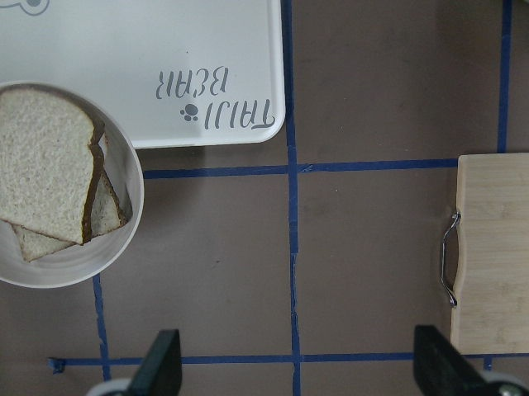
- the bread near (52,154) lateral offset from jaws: Left: 19.4 cm.
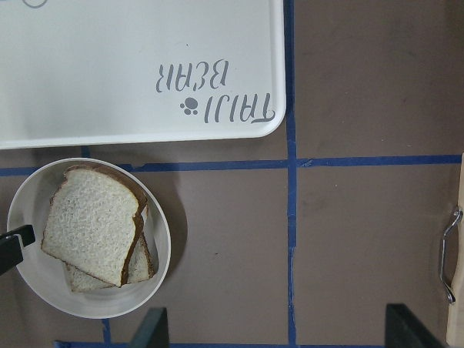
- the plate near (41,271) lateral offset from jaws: Left: 27.0 cm.
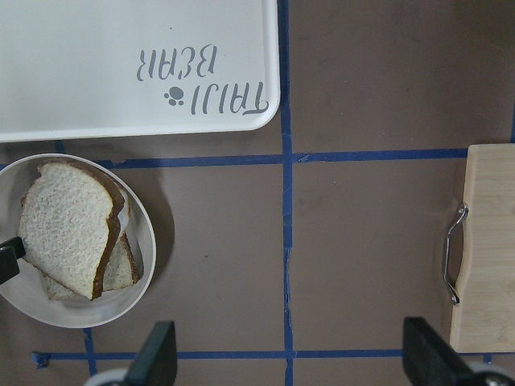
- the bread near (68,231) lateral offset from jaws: Left: 20.9 cm.
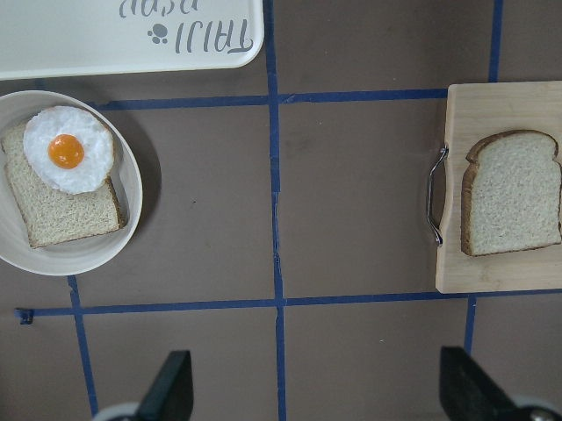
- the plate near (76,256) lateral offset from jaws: Left: 24.5 cm.
